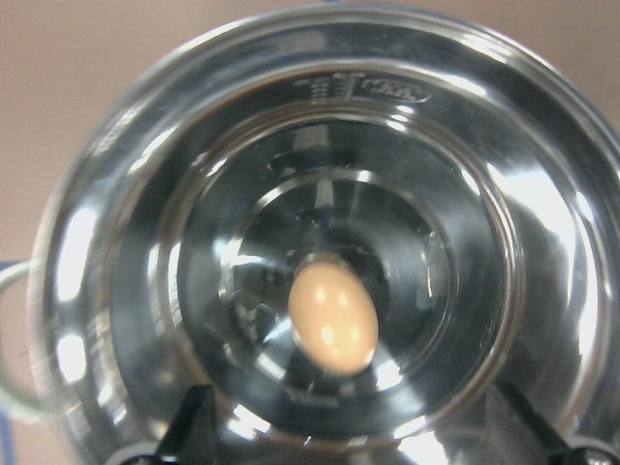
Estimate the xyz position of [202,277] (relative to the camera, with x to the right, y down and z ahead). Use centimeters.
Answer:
(-5.9, 2.3, 24.0)

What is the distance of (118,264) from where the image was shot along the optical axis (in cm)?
18.9

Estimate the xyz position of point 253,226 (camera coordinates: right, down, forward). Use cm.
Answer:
(-3.2, -0.4, 24.6)

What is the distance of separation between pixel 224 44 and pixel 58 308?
0.113m

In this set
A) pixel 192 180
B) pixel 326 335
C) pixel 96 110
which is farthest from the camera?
pixel 96 110

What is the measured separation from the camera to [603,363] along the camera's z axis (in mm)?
185

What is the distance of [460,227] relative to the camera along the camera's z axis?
0.238 metres

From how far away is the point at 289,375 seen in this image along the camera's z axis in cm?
25.5

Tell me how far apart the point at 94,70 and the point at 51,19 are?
3.9 cm

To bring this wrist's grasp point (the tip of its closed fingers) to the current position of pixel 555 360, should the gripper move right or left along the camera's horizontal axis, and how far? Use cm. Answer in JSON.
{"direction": "right", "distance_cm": 9.8}

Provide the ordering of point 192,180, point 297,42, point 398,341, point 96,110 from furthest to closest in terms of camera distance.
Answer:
1. point 96,110
2. point 398,341
3. point 192,180
4. point 297,42

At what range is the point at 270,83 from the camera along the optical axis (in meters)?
0.173

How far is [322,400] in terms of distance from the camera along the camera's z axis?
0.256 meters

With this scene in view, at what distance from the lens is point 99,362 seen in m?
0.181

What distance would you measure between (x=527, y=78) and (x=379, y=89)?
0.056m

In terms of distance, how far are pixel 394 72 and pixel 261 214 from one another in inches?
4.30

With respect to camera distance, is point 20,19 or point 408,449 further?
point 20,19

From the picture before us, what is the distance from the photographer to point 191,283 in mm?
237

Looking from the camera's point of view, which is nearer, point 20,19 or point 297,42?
point 297,42

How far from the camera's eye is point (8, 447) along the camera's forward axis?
302 mm

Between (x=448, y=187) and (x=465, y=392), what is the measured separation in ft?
0.365

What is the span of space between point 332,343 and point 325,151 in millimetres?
99

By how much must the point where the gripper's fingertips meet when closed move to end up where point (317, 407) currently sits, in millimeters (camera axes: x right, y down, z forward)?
(-10, 41, 95)

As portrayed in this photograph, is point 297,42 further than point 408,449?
No

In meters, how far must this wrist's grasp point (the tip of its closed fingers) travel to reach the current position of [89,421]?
0.099

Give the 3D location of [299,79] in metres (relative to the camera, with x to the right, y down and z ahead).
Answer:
(-0.005, -0.060, 0.175)

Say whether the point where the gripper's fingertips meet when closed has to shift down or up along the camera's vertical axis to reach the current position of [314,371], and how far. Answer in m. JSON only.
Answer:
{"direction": "down", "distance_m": 0.021}
